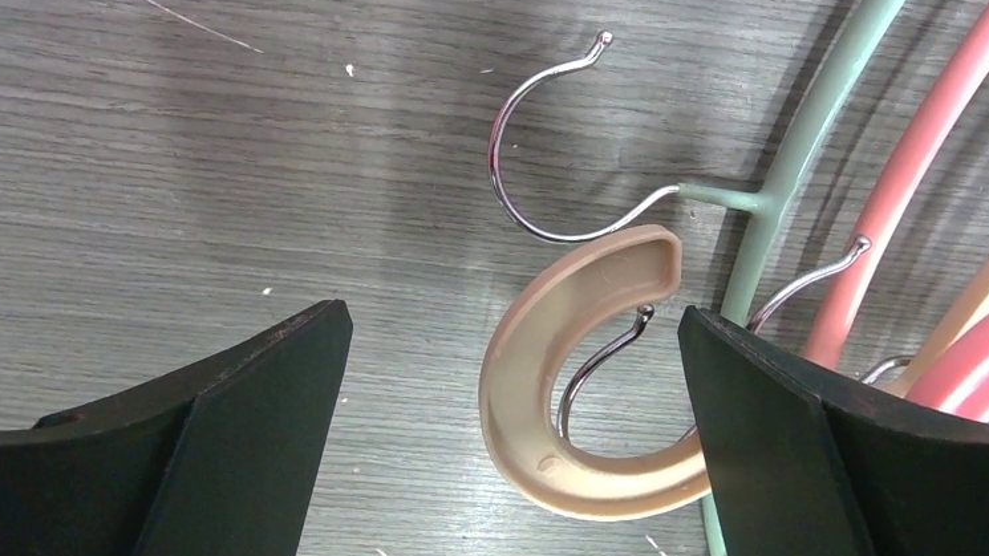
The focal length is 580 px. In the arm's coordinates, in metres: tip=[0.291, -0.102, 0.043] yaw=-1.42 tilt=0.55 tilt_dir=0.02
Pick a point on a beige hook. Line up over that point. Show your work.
Beige hook: pixel (620, 272)
Going straight down, the gripper lands at: (510, 319)
Gap right in the image ≈ 0.026 m
Gap up in the image ≈ 0.014 m
Image right, in the arm's axes = (cos(yaw), sin(yaw)) = (cos(-1.42), sin(-1.42)) = (0.150, -0.989)
Image up, in the arm's axes = (-sin(yaw), cos(yaw)) = (0.989, 0.150)
Move = gap right × image right + gap up × image up = 0.026 × (0.150, -0.989) + 0.014 × (0.989, 0.150) = (0.018, -0.024) m
New position = tip + move = (0.291, -0.102) + (0.018, -0.024) = (0.309, -0.126) m
Distance to move = √(0.018² + (-0.024)²) = 0.030 m
Already lined up (within 0.02 m)? 0.030 ≥ 0.02, so no
